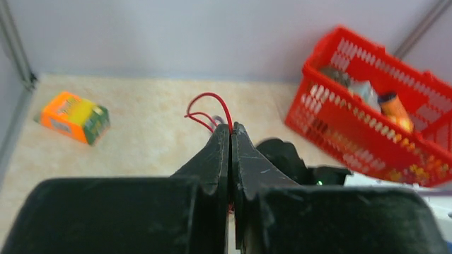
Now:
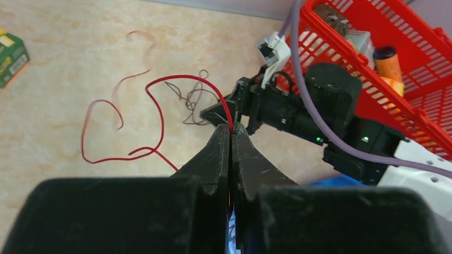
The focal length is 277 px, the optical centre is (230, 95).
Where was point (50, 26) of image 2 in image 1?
[122, 102]
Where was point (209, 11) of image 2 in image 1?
[235, 82]
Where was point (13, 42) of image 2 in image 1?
[100, 110]
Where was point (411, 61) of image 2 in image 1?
[413, 102]
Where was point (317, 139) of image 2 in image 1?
moved
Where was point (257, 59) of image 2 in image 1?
[278, 114]
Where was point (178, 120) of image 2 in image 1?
hidden
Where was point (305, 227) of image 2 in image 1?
on the gripper
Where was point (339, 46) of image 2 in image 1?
[337, 90]
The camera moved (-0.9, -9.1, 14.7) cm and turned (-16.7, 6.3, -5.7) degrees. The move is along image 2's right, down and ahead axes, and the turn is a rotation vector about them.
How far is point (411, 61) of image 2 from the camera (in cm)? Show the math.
Match in image 1: (413, 102)
Lens distortion: small
With the camera's turn undone = (413, 102) rotated by (16.7, -6.3, 5.7) degrees = (378, 38)
Disparity in x = 378 - 411 = -33 px
Pixels from centre = 378 - 230 = 148 px
Depth = (focal length · move right - pixels from centre · move ahead) / disparity = (277 · (-0.9) - 148 · 14.7) / (-33) = (-249.3 - 2175.6) / (-33) = -2424.9 / (-33) = 73.5 cm
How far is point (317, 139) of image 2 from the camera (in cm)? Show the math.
Match in image 1: it moved, so can't triangulate
Depth by eye ≈ 38.6 cm
